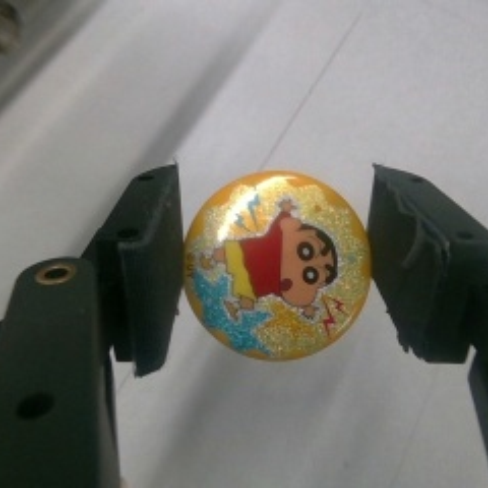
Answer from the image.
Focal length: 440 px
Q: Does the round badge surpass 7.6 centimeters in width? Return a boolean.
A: False
